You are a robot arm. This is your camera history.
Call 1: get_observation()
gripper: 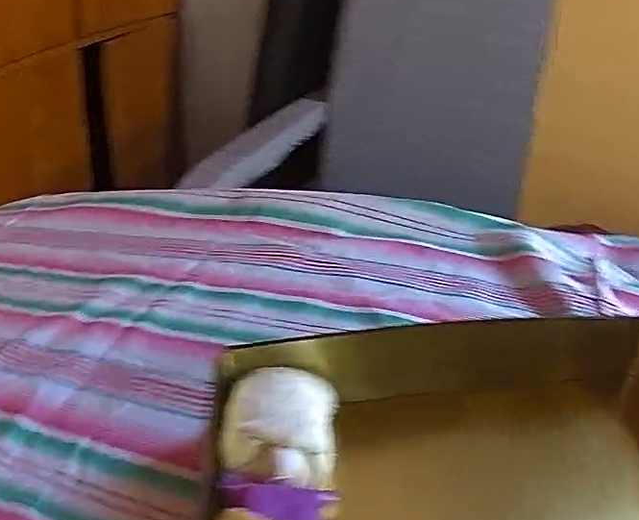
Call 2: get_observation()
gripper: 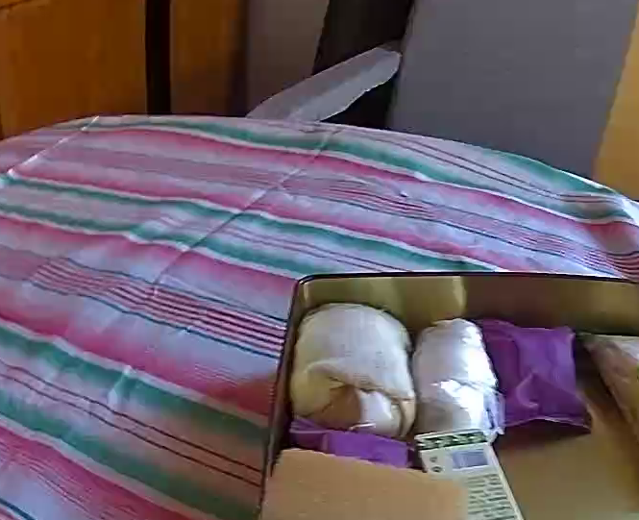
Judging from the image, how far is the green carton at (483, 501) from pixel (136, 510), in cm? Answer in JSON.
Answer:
{"estimate_cm": 15.4}
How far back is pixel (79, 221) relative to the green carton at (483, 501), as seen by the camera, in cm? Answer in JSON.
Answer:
{"estimate_cm": 28.6}
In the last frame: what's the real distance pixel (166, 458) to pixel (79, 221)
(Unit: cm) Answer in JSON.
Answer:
{"estimate_cm": 28.5}
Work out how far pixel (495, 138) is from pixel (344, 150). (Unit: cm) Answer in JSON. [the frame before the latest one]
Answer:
{"estimate_cm": 27.7}
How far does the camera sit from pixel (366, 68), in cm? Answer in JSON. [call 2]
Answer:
{"estimate_cm": 93.2}
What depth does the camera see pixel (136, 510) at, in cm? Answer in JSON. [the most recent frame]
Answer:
{"estimate_cm": 24.2}
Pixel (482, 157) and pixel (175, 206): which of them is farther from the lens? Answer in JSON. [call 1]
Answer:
{"estimate": "pixel (482, 157)"}
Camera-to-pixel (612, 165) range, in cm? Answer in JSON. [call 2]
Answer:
{"estimate_cm": 90.6}
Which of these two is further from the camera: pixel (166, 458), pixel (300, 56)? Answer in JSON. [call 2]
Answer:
{"estimate": "pixel (300, 56)"}
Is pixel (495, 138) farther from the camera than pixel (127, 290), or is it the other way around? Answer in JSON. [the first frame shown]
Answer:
{"estimate": "pixel (495, 138)"}
